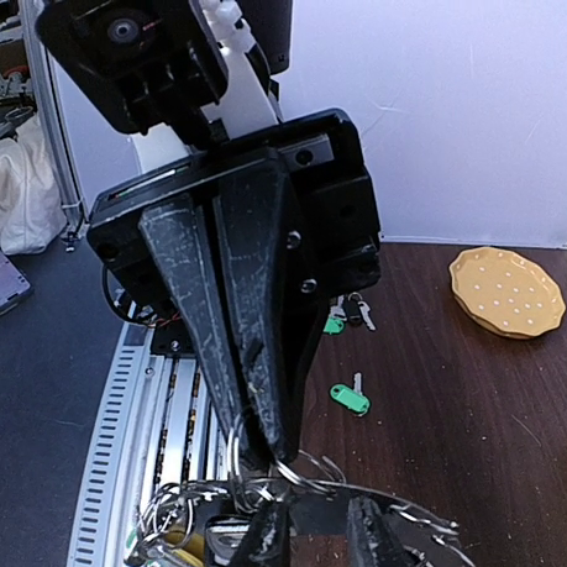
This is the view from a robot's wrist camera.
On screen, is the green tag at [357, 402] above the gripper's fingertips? yes
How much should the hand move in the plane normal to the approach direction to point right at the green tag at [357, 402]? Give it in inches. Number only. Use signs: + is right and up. +2.0, -8.3
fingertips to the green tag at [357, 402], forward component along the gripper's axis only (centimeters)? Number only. 31.6
